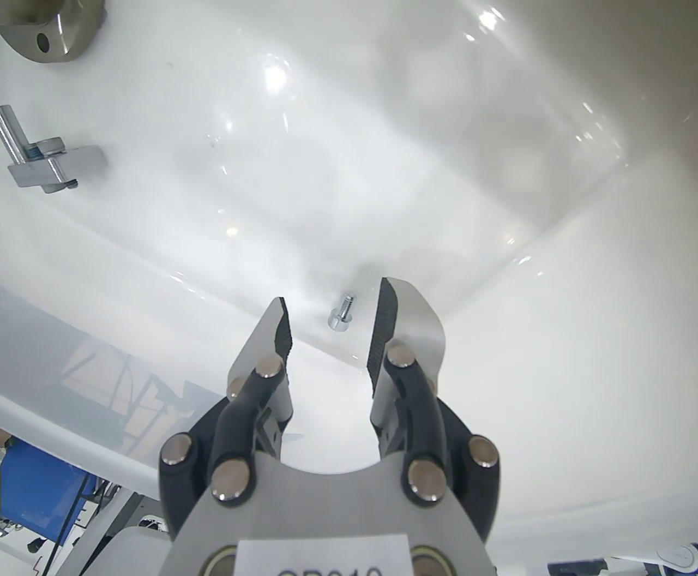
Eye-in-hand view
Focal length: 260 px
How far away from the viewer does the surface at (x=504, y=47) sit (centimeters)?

7.6 cm

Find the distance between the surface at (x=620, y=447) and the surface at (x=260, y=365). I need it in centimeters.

32.0 cm

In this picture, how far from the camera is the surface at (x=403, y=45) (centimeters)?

8.2 cm

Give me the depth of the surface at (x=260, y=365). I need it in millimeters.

86 mm

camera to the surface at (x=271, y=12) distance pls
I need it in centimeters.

8.1 cm

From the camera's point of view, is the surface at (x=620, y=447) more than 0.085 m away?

yes

